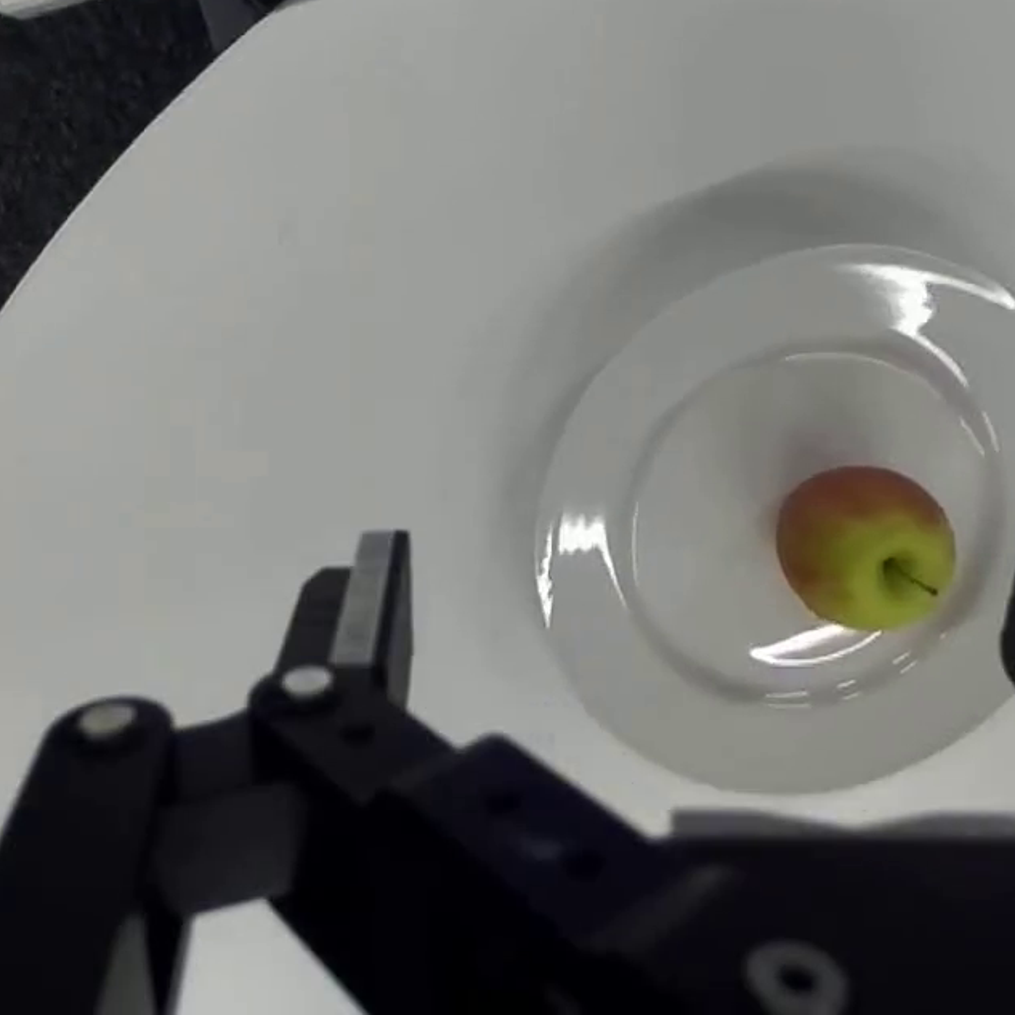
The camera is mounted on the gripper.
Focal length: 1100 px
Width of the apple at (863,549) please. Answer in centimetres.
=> 7
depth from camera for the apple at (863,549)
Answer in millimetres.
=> 422
